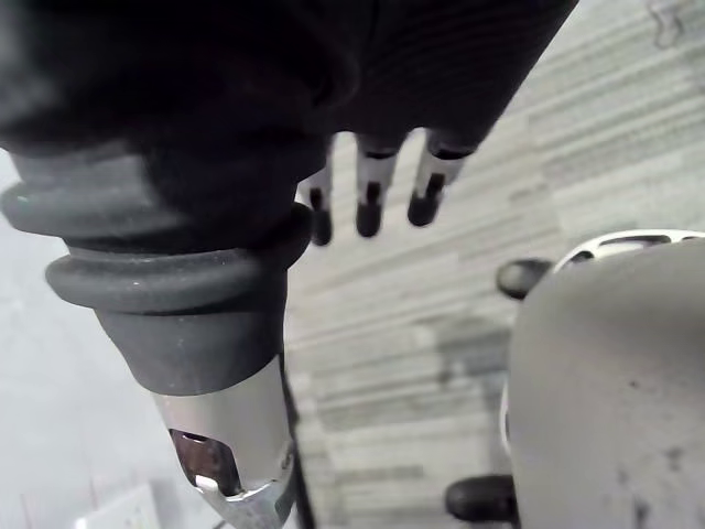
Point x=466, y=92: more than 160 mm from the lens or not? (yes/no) no
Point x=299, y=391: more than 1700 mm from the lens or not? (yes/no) no
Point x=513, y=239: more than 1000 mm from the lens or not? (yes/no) no
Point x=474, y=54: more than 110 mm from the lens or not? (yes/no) no
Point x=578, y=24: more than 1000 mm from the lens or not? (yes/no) no
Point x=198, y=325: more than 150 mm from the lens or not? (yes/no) no
